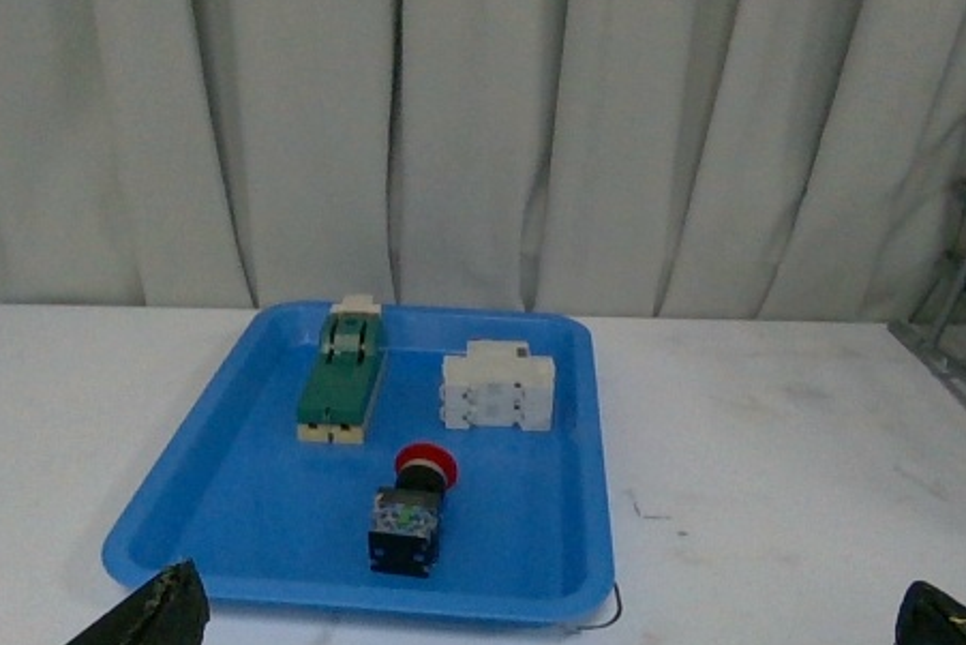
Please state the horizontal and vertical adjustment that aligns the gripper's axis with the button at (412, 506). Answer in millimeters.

34mm to the left, 216mm down

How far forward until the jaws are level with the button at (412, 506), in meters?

~0.295m

